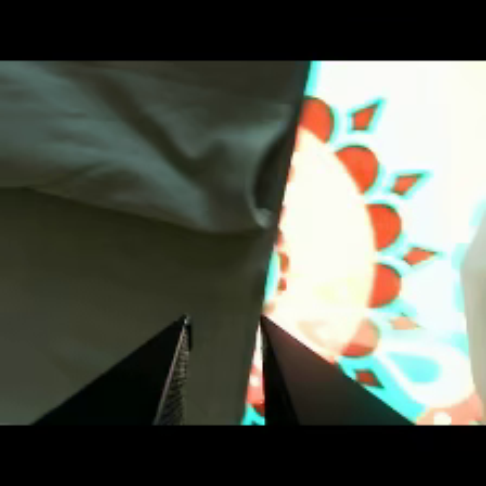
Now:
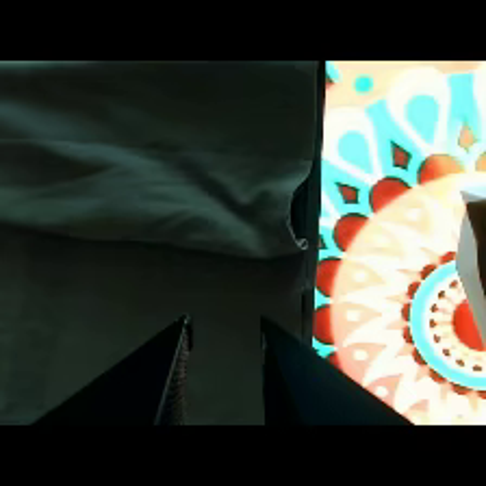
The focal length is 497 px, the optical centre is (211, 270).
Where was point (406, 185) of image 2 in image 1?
moved
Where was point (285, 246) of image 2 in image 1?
[240, 219]
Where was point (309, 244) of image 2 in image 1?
[271, 218]
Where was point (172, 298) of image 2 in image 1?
[90, 269]
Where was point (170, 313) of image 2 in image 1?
[87, 287]
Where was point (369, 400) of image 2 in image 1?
on the gripper
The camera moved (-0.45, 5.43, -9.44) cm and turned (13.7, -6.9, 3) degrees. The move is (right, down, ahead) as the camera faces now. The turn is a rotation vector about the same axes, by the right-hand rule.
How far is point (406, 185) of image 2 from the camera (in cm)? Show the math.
Match in image 1: it moved, so can't triangulate
Depth ≈ 34.8 cm
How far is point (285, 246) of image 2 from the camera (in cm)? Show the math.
Match in image 1: (240, 219)
Lens distortion: small
With the camera's turn undone = (240, 219) rotated by (-13.7, 6.9, -3) degrees = (302, 336)
Disparity in y = 336 − 246 = 90 px
Pixels from centre = 336 − 270 = 66 px
Depth = (focal length × move down − pixels from centre × move ahead) ÷ disparity = (497 × 5.43 − 66 × (-9.44)) ÷ 90 = (2698.71 − (-623.04)) ÷ 90 = 3321.75 ÷ 90 = 36.9 cm
